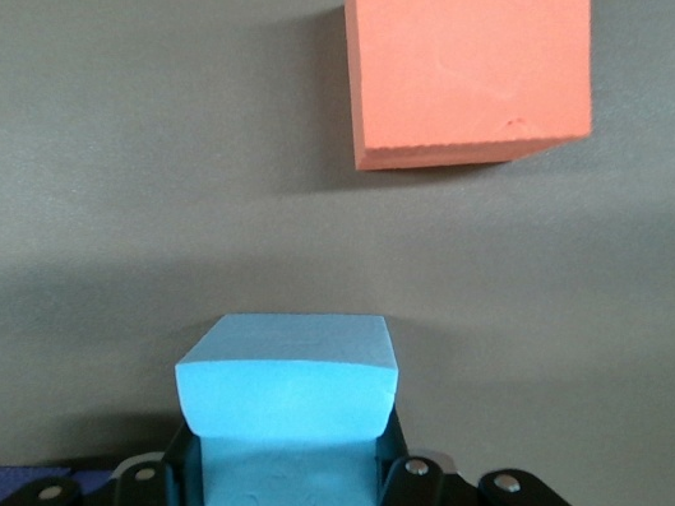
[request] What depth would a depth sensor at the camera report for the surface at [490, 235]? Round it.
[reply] 19 cm
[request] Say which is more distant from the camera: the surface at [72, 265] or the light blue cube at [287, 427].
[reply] The surface at [72, 265]
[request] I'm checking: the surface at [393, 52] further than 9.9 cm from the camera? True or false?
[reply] True
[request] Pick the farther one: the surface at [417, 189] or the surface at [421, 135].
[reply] The surface at [417, 189]
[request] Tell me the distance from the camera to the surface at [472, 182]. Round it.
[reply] 19 cm
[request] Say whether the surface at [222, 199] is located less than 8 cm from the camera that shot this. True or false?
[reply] False
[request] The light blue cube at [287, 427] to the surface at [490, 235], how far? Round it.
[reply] 10 cm
